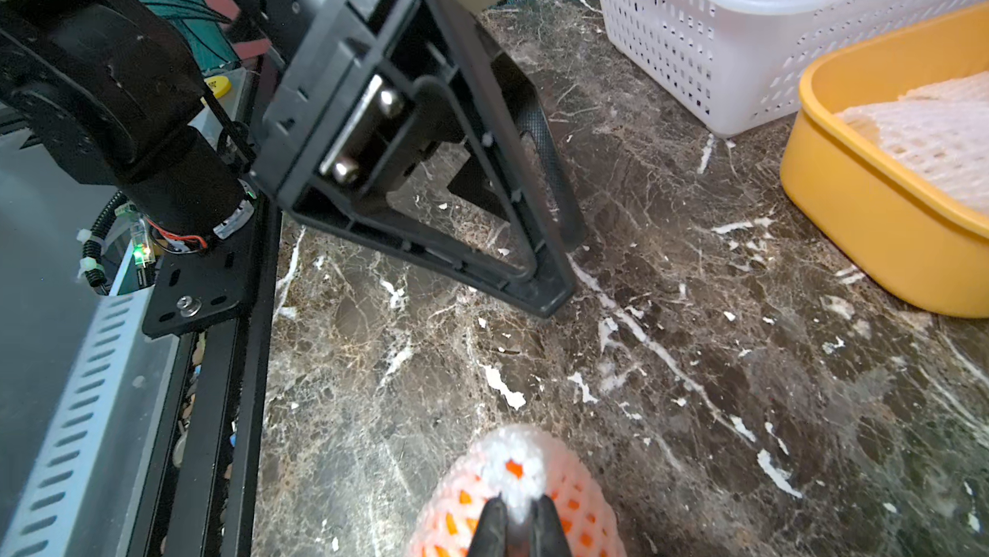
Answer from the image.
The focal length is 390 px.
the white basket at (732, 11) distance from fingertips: 26.9 centimetres.
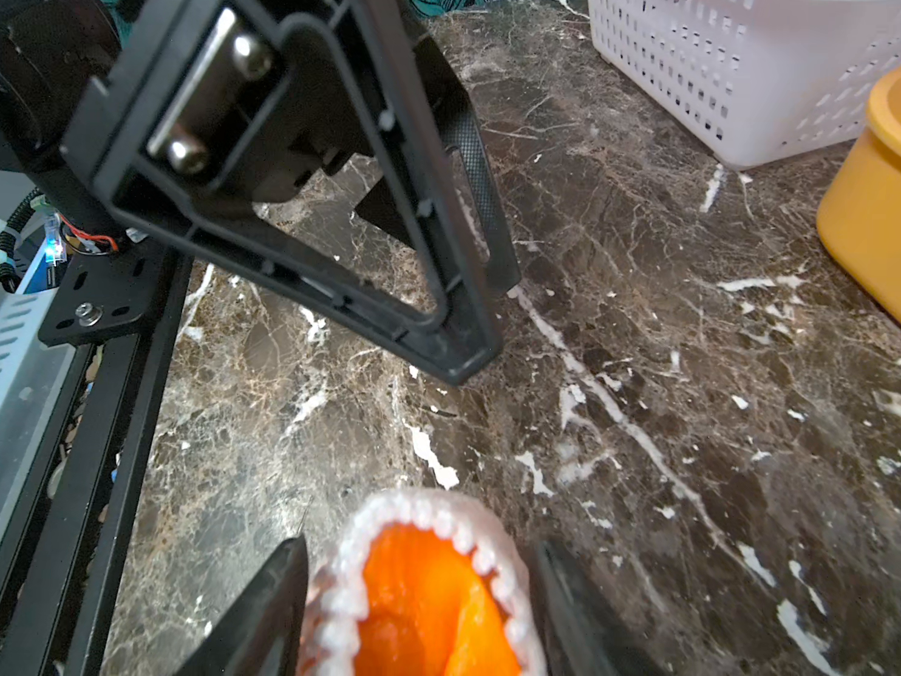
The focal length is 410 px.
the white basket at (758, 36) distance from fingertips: 26.1 centimetres.
